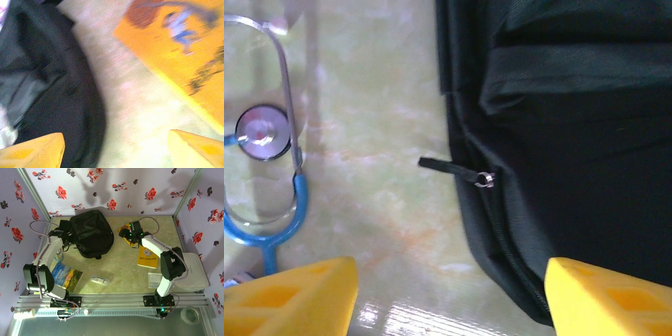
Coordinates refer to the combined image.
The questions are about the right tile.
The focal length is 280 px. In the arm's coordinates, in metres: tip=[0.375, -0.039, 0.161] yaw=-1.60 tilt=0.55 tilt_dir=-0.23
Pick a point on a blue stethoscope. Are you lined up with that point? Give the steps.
Blue stethoscope: pixel (269, 242)
Going straight down, the gripper lands at: (431, 206)
Gap right in the picture ≈ -0.132 m
Gap up in the picture ≈ -0.029 m
Picture right, in the arm's axes = (cos(yaw), sin(yaw)) = (cos(-1.60), sin(-1.60)) = (-0.029, -1.000)
Picture up, in the arm's axes = (-sin(yaw), cos(yaw)) = (1.000, -0.029)
Move = gap right × picture right + gap up × picture up = -0.132 × (-0.029, -1.000) + (-0.029) × (1.000, -0.029) = (-0.025, 0.133) m
New position = tip + move = (0.375, -0.039) + (-0.025, 0.133) = (0.350, 0.094) m
Distance to move = √((-0.025)² + 0.133²) = 0.135 m
Lined up (within 0.02 m)? 0.135 ≥ 0.02, so no
